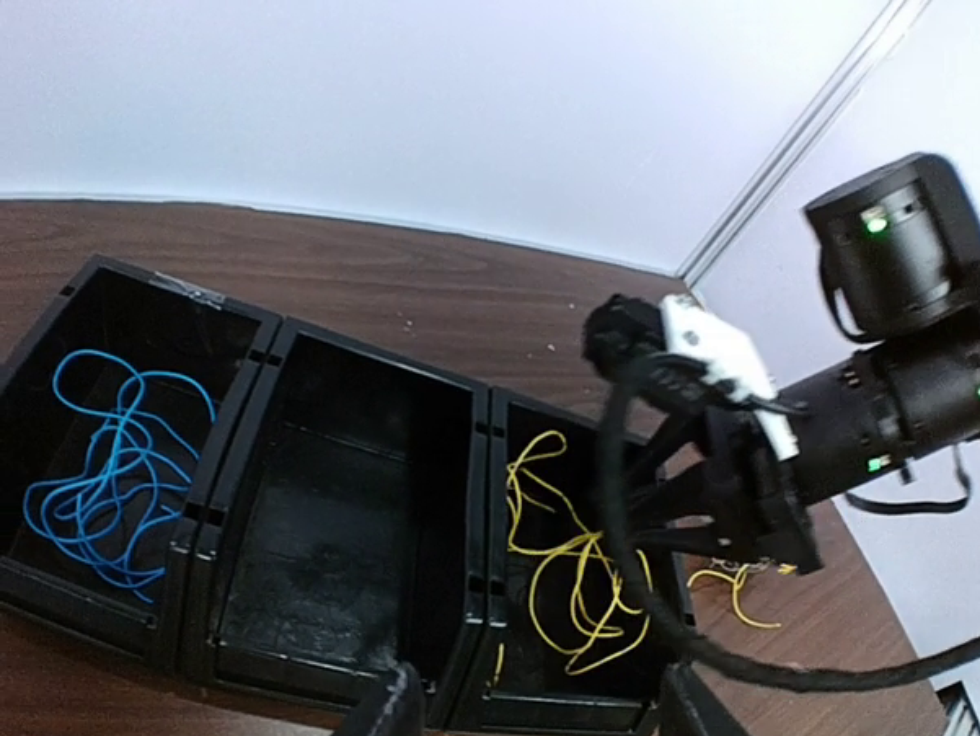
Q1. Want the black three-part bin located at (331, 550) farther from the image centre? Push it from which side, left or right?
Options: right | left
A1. right

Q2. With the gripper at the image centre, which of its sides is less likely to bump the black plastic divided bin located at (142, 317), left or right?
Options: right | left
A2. right

